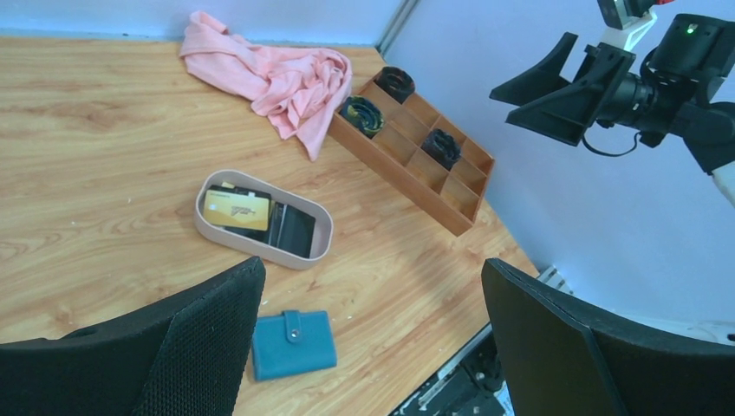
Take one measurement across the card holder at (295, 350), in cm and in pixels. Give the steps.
Actual size ≈ 7.8 cm
Edges: (285, 310), (297, 373)
Size in pixels = sqrt((297 - 285)^2 + (373 - 310)^2) = 64 px
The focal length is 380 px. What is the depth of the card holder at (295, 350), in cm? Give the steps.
Depth = focal length * actual size / size in pixels = 380 * 7.8 / 64 = 46.3 cm
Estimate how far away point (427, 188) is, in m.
0.720
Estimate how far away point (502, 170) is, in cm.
90.4
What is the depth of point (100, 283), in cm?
41.9
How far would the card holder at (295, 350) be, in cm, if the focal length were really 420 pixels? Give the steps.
Depth = focal length * actual size / size in pixels = 420 * 7.8 / 64 = 51.2 cm
